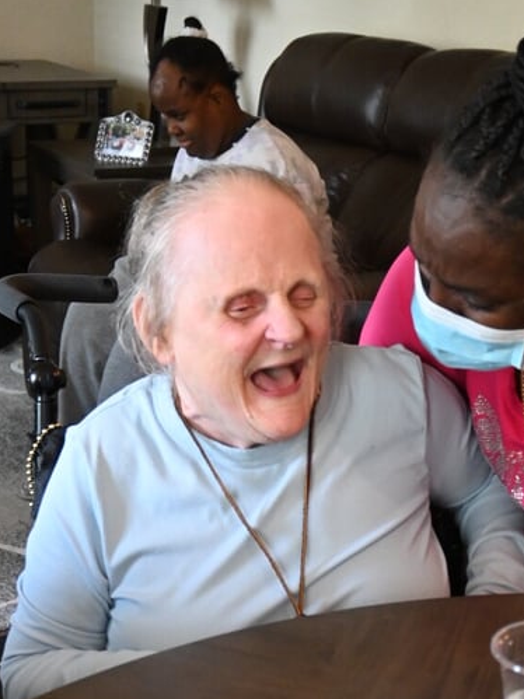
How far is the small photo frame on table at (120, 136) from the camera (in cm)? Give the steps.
Endpoints: (95, 139), (153, 138)
Actual size ≈ 21.3 cm
Apparent size = √((153 − 95)² + (139 − 138)²) = 58 px
Focal length ≈ 1320 px
Distance from the camera = focal length × actual size ÷ apparent size = 1320 × 21.3 ÷ 58 = 484.8 cm
